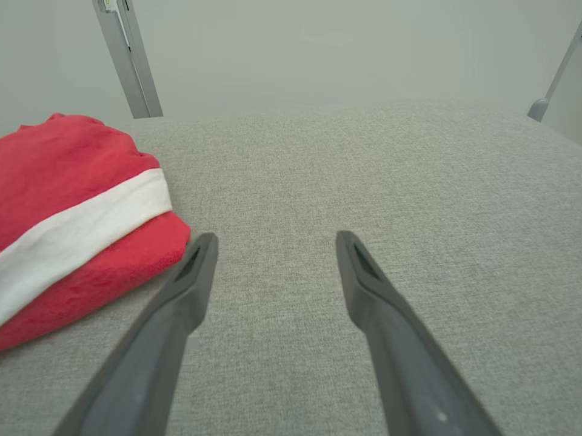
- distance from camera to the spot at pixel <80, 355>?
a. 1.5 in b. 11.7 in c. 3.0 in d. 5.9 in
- d. 5.9 in
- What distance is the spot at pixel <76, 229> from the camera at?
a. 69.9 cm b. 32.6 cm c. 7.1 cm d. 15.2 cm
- d. 15.2 cm
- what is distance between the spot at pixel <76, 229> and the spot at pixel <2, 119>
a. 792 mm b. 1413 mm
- a. 792 mm
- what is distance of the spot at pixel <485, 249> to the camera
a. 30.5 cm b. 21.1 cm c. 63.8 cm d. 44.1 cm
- b. 21.1 cm
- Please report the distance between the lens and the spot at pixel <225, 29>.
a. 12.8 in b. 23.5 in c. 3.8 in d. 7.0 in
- b. 23.5 in
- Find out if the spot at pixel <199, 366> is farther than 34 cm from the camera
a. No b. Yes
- a. No
